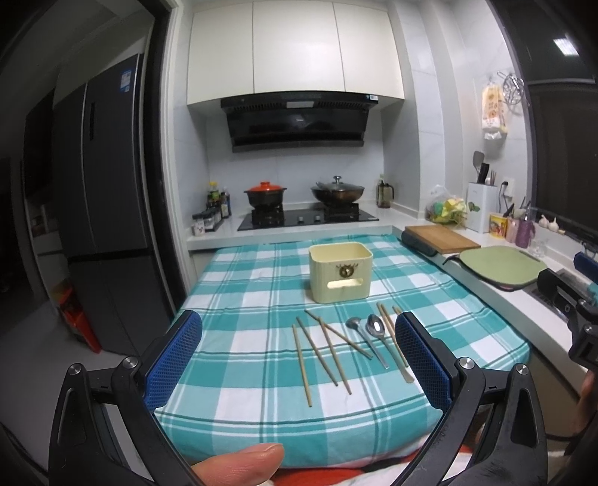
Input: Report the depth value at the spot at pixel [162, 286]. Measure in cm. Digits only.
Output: 102.7
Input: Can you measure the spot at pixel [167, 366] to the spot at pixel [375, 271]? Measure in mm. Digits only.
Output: 753
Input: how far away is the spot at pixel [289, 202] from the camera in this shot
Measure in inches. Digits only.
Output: 62.7
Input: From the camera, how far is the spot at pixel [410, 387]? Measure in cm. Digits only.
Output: 31.2
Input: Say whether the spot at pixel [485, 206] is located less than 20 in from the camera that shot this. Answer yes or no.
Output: No
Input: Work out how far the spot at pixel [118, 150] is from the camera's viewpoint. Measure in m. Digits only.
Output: 0.792
